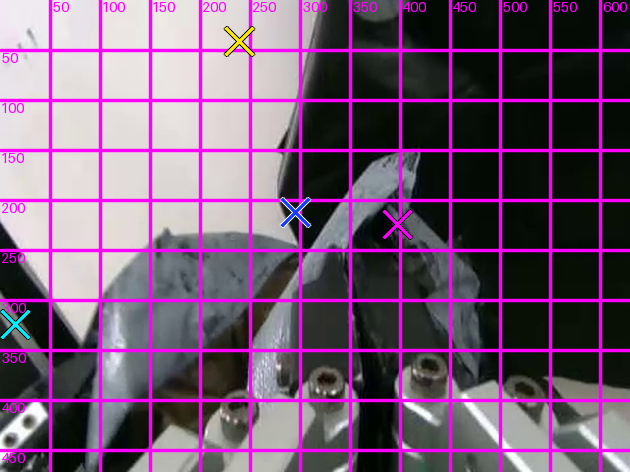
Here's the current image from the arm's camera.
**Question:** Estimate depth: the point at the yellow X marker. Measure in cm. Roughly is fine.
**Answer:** 41 centimeters.

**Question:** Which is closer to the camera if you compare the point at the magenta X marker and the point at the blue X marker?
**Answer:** The point at the magenta X marker.

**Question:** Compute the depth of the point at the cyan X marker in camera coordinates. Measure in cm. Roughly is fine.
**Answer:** 109 centimeters.

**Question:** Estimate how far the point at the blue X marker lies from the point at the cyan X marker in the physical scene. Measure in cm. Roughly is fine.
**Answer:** 104 centimeters.

